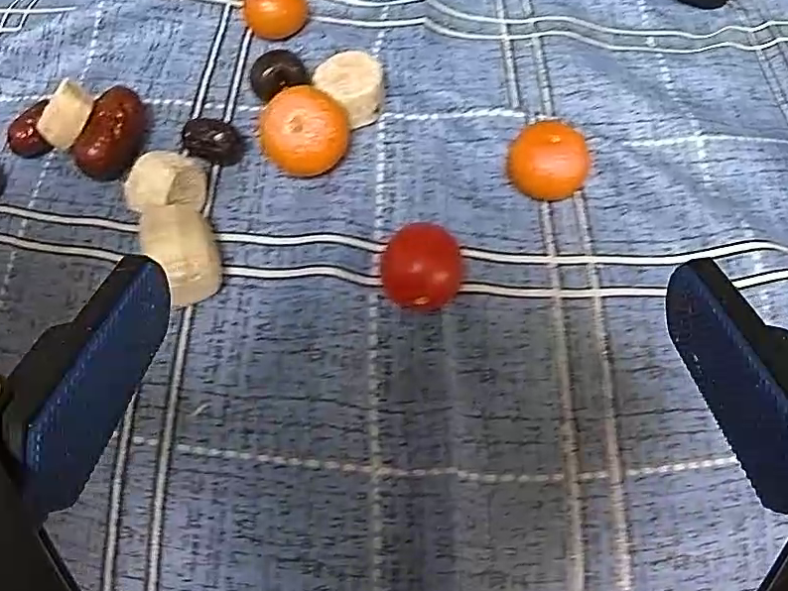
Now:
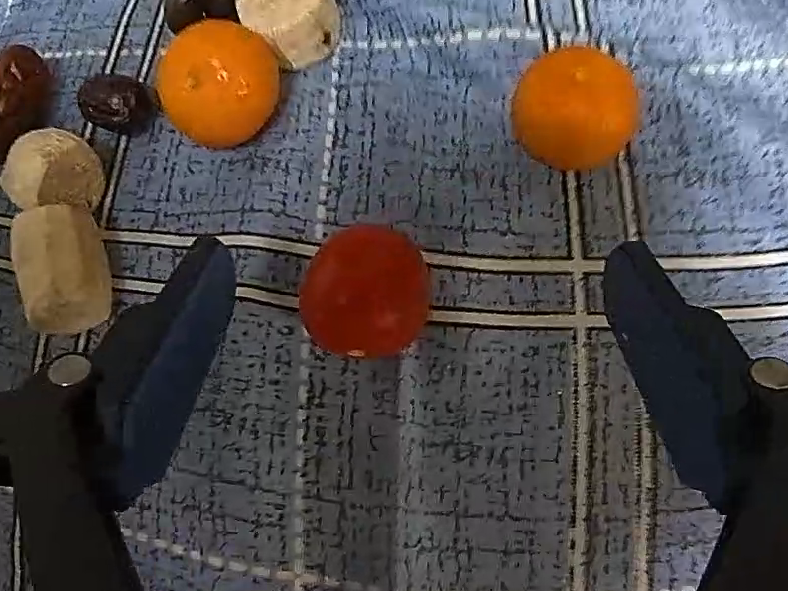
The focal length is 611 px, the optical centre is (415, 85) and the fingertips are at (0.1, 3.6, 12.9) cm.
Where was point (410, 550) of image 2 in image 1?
[458, 440]
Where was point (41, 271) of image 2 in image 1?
[176, 251]
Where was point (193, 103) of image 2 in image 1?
[291, 142]
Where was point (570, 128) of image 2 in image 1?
[549, 173]
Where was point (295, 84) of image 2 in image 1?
[354, 139]
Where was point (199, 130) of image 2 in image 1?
[292, 162]
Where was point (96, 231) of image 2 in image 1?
[208, 230]
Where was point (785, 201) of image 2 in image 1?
[687, 222]
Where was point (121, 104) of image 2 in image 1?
[223, 140]
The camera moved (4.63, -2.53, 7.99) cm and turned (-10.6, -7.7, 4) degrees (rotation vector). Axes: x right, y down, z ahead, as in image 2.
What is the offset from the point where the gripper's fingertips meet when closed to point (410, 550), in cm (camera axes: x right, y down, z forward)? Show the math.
Match in image 1: (458, 440)
Lens distortion: too large to triangulate
Depth by eye ~ 11.0 cm
Right of the camera ~ -0.1 cm
Down from the camera ~ 10.7 cm
From the fingertips = (right, down, depth) - fingertips = (-0.1, 10.7, 11.0) - (0.1, 3.6, 12.9) = (-0.2, 7.1, -1.9) cm
Between the fingers? no
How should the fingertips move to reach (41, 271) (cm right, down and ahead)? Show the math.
Match in image 1: (176, 251)
Lens distortion: too large to triangulate
Depth by eye ~ 13.5 cm
Right of the camera ~ -10.0 cm
Down from the camera ~ 5.0 cm
From the fingertips = (right, down, depth) - fingertips = (-10.0, 5.0, 13.5) - (0.1, 3.6, 12.9) = (-10.1, 1.4, 0.6) cm
Between the fingers? no
